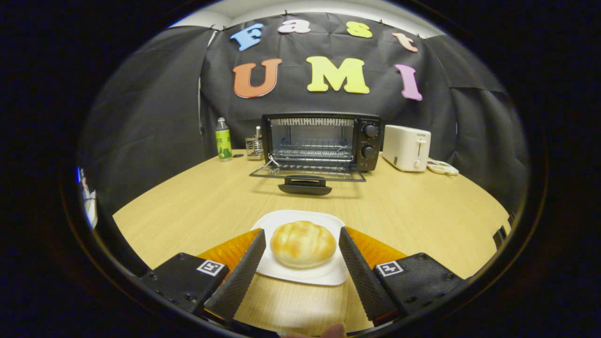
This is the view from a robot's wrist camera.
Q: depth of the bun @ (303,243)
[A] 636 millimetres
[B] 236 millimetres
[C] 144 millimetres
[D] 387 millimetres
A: C
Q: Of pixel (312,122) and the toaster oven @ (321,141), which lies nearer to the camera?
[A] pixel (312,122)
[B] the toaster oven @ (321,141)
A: A
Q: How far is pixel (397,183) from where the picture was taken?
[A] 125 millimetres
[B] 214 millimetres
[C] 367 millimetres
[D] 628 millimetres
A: C
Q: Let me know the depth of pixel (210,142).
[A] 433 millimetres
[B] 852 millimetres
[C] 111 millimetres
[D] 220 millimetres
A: B
